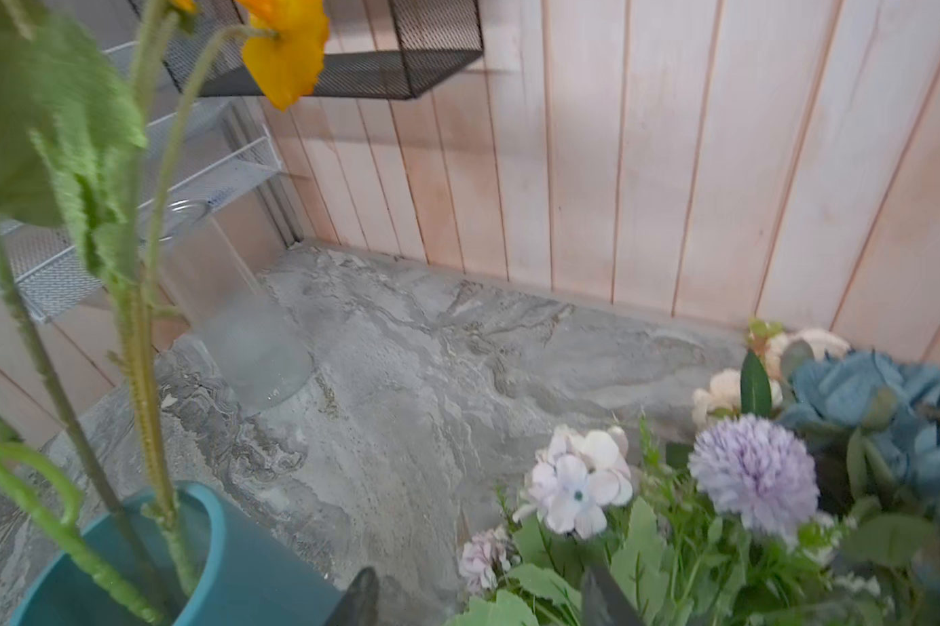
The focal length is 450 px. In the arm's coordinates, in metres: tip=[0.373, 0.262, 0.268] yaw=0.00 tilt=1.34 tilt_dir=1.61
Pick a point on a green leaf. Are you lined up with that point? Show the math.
Green leaf: pixel (891, 537)
Where the gripper would land, going straight down: below the picture
Error right in the picture ~ 0.200 m
Error up in the picture ~ 0.079 m
Picture right, in the arm's axes = (cos(yaw), sin(yaw)) = (cos(0.00), sin(0.00)) = (1.000, 0.000)
Picture up, in the arm's axes = (-sin(yaw), cos(yaw)) = (0.000, 1.000)
Move = error right * picture right + error up * picture up = 0.200 * (1.000, 0.000) + 0.079 * (0.000, 1.000) = (0.200, 0.079) m
Goal = tip + move = (0.373, 0.262) + (0.200, 0.079) = (0.573, 0.341) m
Length of the move = sqrt(0.200**2 + 0.079**2) = 0.215 m
Lined up (within 0.02 m)? 0.215 >= 0.02, so no
